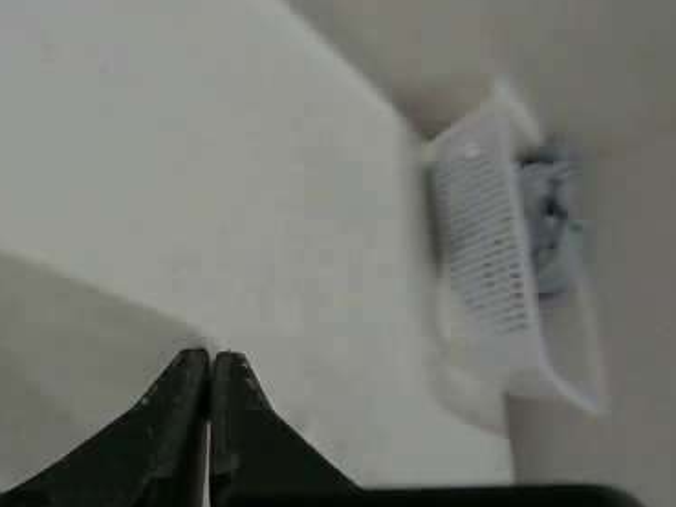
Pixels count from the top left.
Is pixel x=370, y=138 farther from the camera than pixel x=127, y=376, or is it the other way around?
Pixel x=370, y=138
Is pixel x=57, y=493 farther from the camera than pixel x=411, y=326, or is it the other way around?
Pixel x=411, y=326
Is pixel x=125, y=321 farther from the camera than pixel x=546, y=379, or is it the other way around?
Pixel x=546, y=379
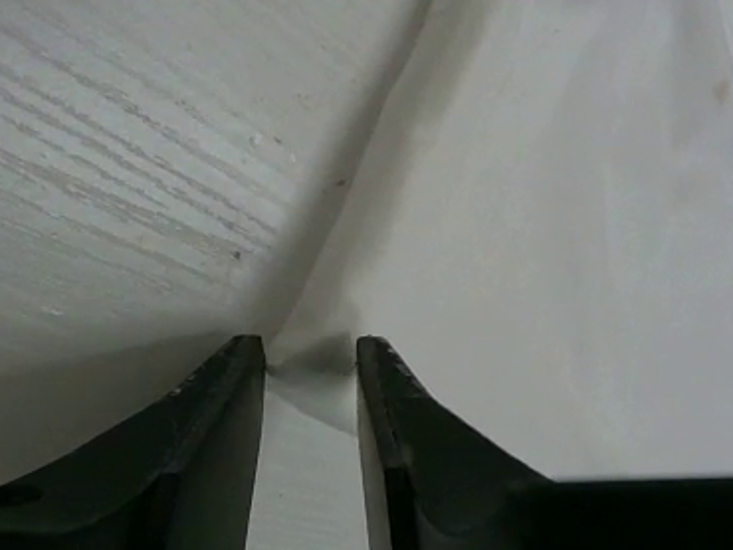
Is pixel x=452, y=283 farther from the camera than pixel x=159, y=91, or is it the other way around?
Pixel x=452, y=283
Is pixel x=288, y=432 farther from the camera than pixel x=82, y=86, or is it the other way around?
Pixel x=288, y=432
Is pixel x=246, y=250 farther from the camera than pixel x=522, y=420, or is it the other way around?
Pixel x=522, y=420
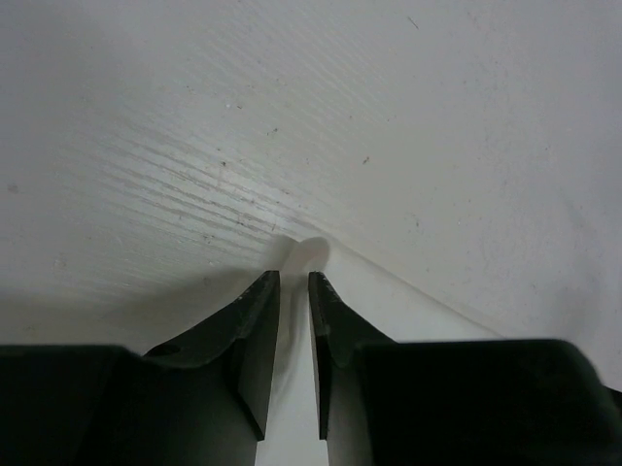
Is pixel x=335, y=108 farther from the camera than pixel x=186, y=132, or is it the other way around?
Pixel x=335, y=108
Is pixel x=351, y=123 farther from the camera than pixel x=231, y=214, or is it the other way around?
Pixel x=351, y=123
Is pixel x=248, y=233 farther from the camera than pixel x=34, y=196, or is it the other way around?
Pixel x=248, y=233
